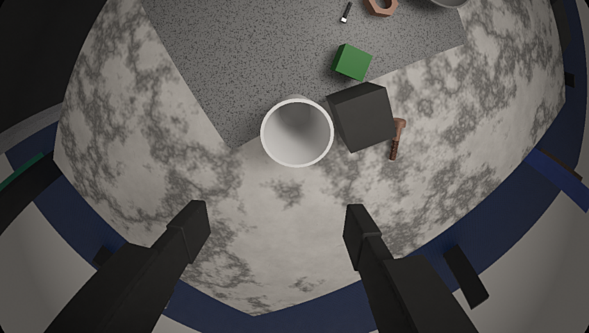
the cup distance along gripper axis: 17 cm
the block seen at <362, 115> distance along gripper axis: 12 cm
the spot at pixel <439, 62> distance along gripper axis: 17 cm
